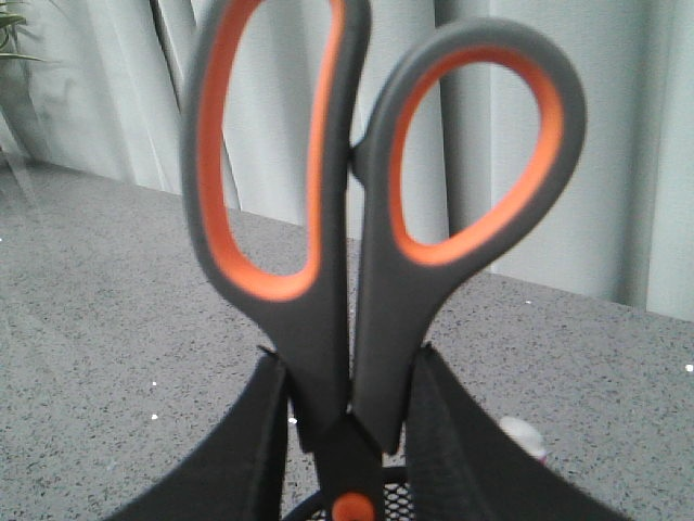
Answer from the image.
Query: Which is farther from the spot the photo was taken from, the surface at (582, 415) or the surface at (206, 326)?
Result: the surface at (206, 326)
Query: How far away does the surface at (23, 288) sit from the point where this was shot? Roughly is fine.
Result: 509 millimetres
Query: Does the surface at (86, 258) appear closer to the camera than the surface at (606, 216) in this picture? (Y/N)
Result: N
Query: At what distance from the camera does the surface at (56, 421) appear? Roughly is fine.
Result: 339 millimetres
